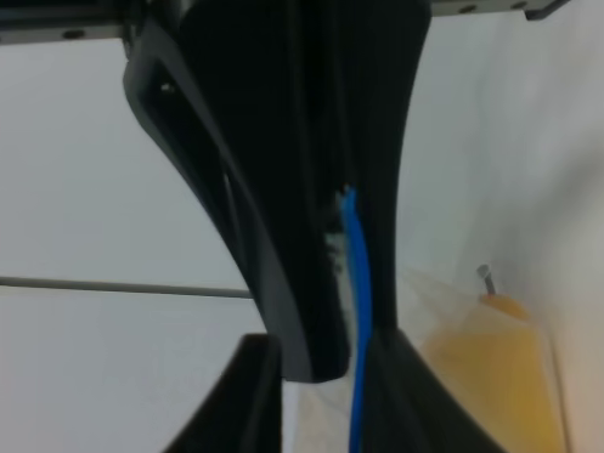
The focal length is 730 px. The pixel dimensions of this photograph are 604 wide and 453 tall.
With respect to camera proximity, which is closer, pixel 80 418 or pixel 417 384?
pixel 417 384

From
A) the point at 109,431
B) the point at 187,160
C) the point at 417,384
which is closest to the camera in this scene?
the point at 417,384

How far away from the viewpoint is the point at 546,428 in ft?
0.933

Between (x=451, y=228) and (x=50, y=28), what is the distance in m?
0.280

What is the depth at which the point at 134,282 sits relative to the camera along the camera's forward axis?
1.935ft

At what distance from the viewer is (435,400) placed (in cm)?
9.7

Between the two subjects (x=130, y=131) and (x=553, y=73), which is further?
(x=130, y=131)

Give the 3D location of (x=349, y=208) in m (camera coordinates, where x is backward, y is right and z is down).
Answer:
(-0.133, 0.009, -0.003)

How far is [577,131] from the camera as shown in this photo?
28.5 cm

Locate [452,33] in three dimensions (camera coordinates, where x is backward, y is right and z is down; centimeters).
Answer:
(-39.6, 8.1, -10.4)

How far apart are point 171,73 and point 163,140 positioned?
0.094 feet

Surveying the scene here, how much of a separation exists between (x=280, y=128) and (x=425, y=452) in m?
0.064

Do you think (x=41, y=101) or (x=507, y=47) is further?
(x=41, y=101)

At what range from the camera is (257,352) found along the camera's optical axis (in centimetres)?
11.1

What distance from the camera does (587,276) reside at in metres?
0.275

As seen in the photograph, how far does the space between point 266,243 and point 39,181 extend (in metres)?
0.500

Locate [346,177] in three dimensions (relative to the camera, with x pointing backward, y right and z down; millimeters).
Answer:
(-134, 8, -9)

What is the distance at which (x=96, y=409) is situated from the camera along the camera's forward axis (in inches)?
22.17

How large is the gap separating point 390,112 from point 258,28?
0.096 ft

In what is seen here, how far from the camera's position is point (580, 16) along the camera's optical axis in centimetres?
28.8

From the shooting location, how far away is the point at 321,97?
13.4cm

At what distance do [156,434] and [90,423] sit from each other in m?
0.049

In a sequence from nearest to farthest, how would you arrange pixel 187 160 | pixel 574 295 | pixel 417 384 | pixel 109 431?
pixel 417 384, pixel 187 160, pixel 574 295, pixel 109 431
